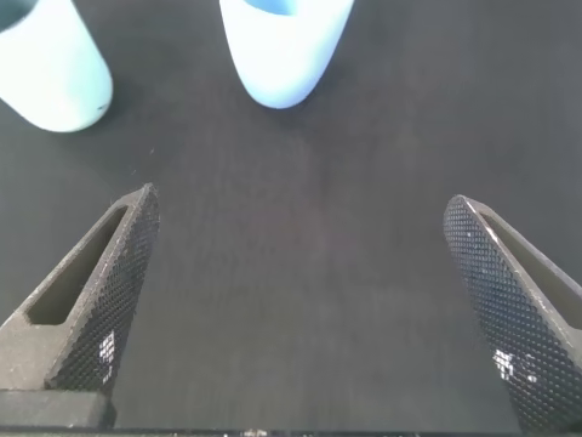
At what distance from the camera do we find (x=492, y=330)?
0.102m

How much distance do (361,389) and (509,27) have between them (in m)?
0.308

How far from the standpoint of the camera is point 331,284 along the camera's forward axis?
262 mm

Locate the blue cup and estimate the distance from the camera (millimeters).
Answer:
(286, 49), 216 millimeters

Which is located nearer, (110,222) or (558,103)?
(110,222)

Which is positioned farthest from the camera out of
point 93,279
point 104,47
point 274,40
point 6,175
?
point 104,47

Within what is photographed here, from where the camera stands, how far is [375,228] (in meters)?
0.274

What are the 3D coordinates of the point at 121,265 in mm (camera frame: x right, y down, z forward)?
(-42, 12, 96)

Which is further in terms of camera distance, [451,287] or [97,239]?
[451,287]

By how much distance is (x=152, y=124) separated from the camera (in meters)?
0.283

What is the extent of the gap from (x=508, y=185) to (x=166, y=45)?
0.277 metres

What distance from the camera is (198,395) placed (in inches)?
9.33

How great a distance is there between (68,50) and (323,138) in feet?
0.559

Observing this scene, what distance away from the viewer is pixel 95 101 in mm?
261

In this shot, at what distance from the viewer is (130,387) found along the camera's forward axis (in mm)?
235

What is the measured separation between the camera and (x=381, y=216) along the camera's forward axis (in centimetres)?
27.7

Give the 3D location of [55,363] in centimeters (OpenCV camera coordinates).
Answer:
(-4.2, 2.6, 6.8)

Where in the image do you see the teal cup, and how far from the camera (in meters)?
(22, 61), 0.196 meters

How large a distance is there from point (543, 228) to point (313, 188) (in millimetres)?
166
